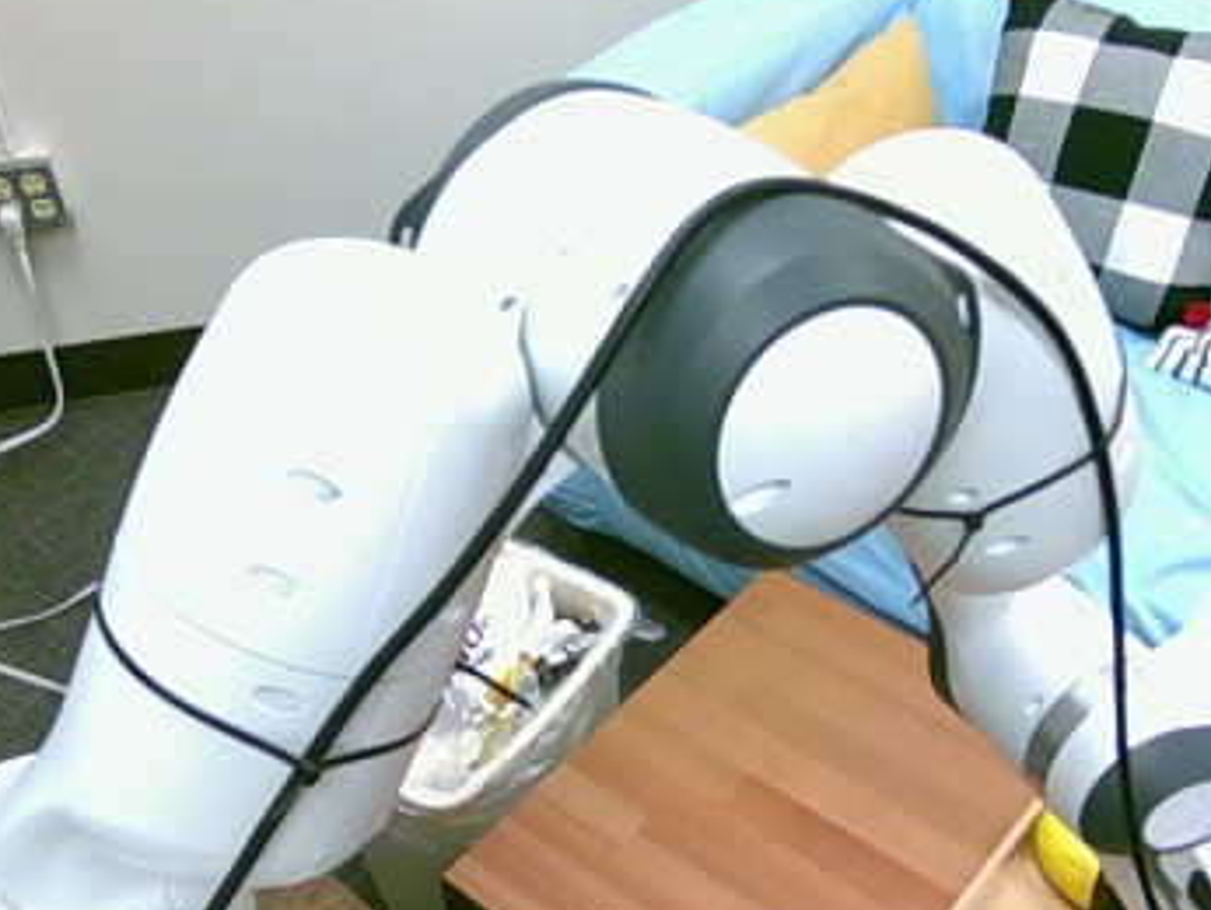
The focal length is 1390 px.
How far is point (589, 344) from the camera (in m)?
0.388
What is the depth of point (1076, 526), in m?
0.516
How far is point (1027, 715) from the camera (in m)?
0.710
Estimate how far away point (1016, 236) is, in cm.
44.2
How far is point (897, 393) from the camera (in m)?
0.367
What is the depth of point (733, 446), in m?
0.361
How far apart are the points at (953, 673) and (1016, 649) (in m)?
0.042
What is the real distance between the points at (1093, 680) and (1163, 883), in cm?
19.9
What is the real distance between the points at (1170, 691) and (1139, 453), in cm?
19.2
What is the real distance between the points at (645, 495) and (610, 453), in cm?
1.7
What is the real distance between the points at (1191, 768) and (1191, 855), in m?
0.116
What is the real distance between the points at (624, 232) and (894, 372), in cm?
8.7
